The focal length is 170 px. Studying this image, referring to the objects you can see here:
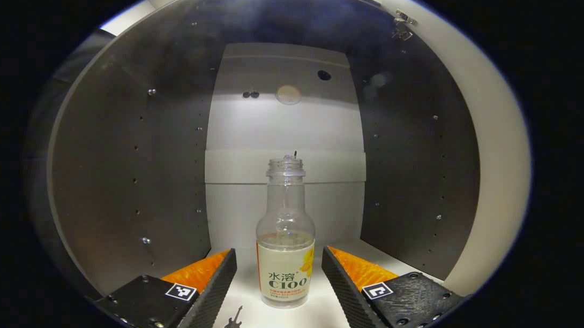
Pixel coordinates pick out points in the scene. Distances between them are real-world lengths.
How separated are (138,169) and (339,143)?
13.71 inches

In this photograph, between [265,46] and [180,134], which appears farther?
[265,46]

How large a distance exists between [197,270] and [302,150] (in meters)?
0.29

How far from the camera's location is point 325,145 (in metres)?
0.35

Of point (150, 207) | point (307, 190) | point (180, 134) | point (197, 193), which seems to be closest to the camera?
point (150, 207)

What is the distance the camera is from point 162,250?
12.1 cm

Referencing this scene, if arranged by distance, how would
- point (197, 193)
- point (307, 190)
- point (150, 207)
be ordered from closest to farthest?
point (150, 207) < point (197, 193) < point (307, 190)

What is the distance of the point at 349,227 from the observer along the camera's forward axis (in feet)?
1.12

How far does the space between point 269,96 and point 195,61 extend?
18.4 centimetres

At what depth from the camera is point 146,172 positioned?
12.0cm

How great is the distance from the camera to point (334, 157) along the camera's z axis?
344 millimetres

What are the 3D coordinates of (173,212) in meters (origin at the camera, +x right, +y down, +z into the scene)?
(-0.148, 0.067, 0.169)

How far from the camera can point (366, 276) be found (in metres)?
0.08

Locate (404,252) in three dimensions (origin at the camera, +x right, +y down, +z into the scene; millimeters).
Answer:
(188, 159, 199)

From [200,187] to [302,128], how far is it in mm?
238

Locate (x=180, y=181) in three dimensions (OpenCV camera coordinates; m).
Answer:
(-0.153, 0.024, 0.199)

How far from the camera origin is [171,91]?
15.1 cm

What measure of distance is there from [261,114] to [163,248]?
0.32m

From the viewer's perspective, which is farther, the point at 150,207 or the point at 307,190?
the point at 307,190

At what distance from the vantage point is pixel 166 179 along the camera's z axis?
16.1cm

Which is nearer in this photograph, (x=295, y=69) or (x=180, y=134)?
(x=180, y=134)

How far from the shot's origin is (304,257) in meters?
0.14

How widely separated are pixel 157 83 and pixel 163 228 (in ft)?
0.58
